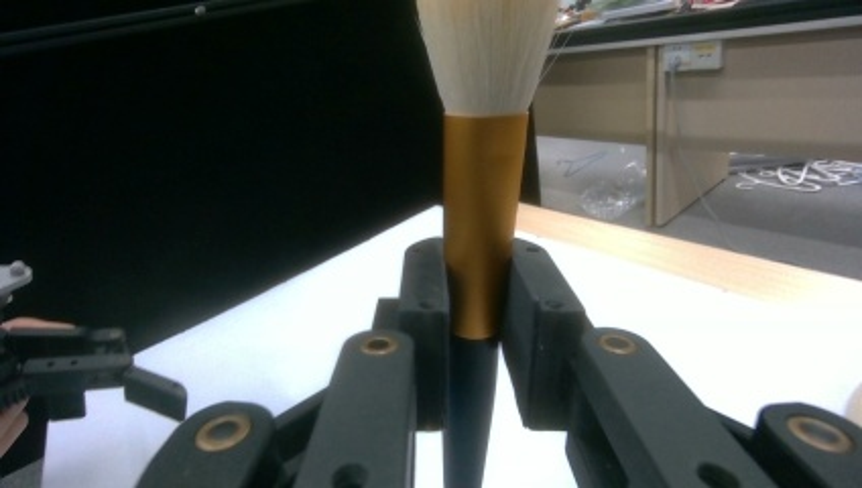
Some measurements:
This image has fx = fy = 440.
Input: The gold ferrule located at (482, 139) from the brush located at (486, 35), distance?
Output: 1.8 cm
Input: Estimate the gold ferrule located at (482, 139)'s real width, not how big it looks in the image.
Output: 1.4 cm
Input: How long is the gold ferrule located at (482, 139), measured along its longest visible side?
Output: 4.7 cm
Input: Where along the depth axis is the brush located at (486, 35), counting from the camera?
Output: 7.4 cm
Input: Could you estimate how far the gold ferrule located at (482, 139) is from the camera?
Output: 8.2 cm
